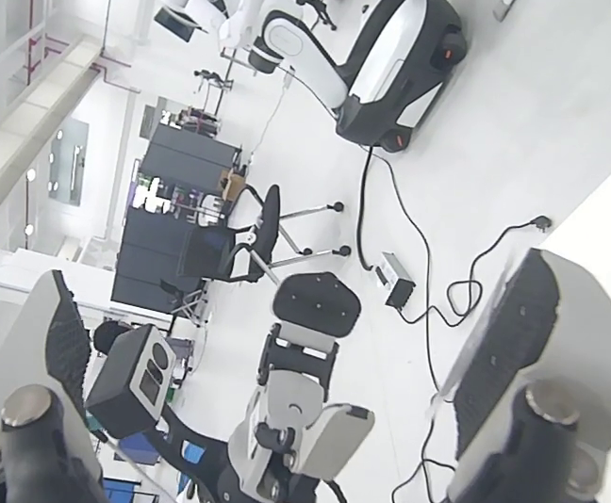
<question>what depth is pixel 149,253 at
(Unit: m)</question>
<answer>4.56 meters.</answer>
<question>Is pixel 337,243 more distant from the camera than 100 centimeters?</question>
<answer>Yep.</answer>
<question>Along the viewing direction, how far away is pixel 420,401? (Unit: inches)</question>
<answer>61 inches.</answer>
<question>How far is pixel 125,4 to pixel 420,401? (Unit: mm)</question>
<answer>6210 millimeters.</answer>
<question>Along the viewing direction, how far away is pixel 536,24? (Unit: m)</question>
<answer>1.46 meters.</answer>
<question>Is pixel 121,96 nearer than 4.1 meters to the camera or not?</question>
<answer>Nope.</answer>
